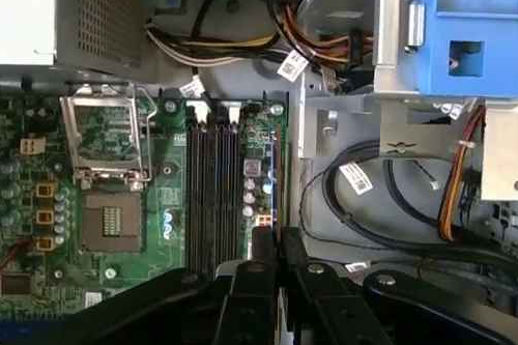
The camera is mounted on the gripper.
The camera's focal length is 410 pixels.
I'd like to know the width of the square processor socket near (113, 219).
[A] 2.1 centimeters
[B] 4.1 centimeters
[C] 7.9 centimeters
B
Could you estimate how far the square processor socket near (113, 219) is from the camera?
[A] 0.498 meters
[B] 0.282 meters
B
